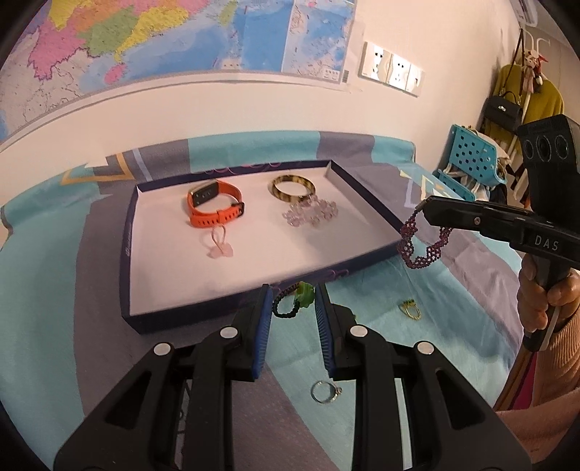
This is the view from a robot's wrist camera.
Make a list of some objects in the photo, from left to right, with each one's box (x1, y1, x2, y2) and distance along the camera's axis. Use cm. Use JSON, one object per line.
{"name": "orange fitness tracker", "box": [187, 180, 245, 228], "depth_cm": 24.3}
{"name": "gold ring", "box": [400, 299, 422, 321], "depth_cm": 19.8}

